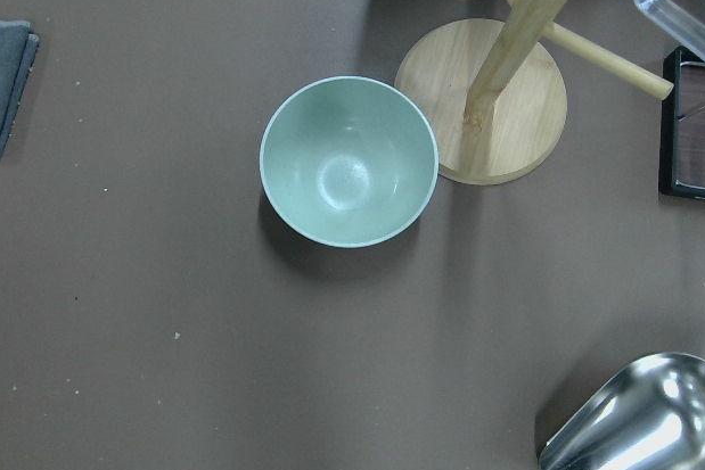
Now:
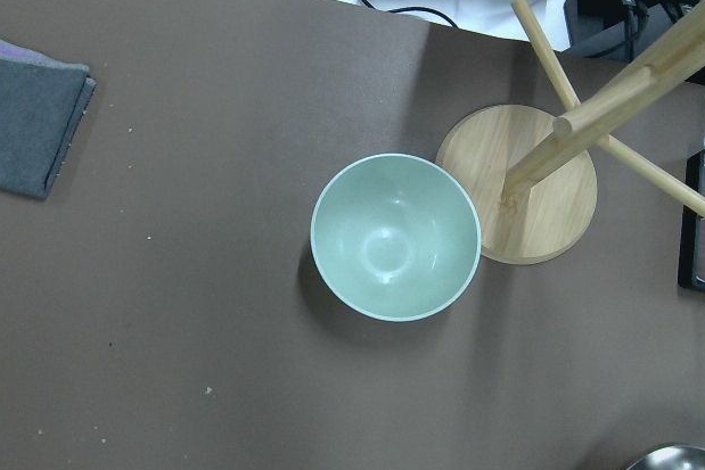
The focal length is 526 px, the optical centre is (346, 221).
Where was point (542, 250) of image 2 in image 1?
[510, 168]
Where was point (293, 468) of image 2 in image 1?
[267, 405]
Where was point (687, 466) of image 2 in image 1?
[674, 375]
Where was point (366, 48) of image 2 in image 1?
out of view
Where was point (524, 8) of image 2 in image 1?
out of view
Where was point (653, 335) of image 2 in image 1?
[634, 245]
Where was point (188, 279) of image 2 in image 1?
[148, 227]
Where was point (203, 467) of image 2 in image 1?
[177, 410]
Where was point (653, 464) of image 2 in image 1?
[638, 375]
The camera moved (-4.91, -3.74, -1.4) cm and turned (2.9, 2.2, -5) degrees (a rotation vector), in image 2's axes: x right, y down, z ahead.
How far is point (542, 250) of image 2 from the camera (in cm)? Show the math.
Match in image 1: (510, 168)
Lens distortion: small
Without the rotation = (510, 168) rotated by (-2.9, -2.2, 5) degrees = (490, 209)
Disparity in x = 490 - 542 = -52 px
Pixels from centre = 490 - 346 = 144 px
Depth = (focal length * move right - pixels from centre * move ahead) / disparity = (526 * (-4.91) - 144 * (-1.4)) / (-52) = (-2582.66 - (-201.6)) / (-52) = -2381.06 / (-52) = 45.8 cm
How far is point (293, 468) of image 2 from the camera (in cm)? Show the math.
Match in image 1: (267, 405)
Lens distortion: small
Without the rotation = (267, 405) rotated by (-2.9, -2.2, 5) degrees = (227, 428)
Disparity in x = 227 - 293 = -66 px
Pixels from centre = 227 - 346 = -119 px
Depth = (focal length * move right - pixels from centre * move ahead) / disparity = (526 * (-4.91) - (-119) * (-1.4)) / (-66) = (-2582.66 - 166.6) / (-66) = -2749.26 / (-66) = 41.7 cm
